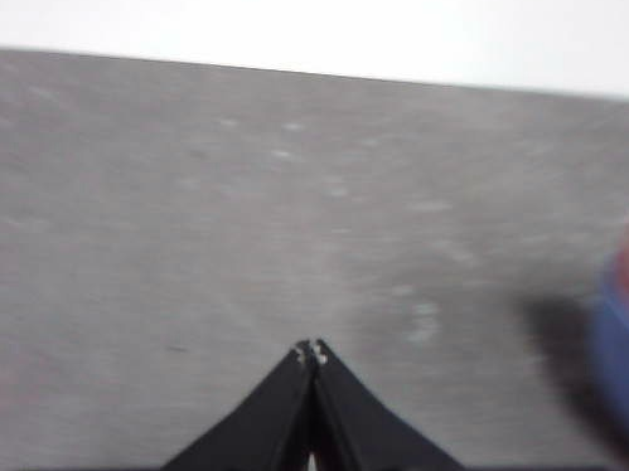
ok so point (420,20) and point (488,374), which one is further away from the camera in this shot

Point (420,20), it's more distant.

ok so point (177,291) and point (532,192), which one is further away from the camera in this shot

Point (532,192), it's more distant.

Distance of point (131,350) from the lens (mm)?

Roughly 298 mm.

